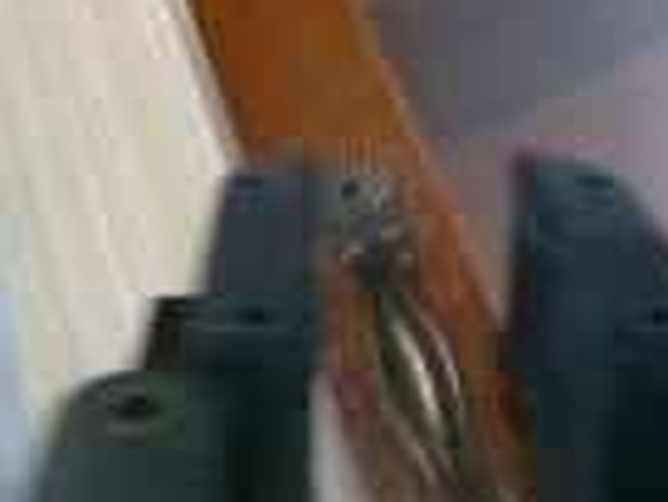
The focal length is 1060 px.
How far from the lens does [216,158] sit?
0.709 feet

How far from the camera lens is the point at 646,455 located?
7.9 cm

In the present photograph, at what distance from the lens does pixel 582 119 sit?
0.186 metres

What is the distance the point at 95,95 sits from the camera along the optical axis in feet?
0.769

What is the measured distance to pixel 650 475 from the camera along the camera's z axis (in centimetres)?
8.0

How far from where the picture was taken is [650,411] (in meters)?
0.078

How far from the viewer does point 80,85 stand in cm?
23.7

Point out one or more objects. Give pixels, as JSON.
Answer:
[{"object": "brass handle", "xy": [436, 406]}]
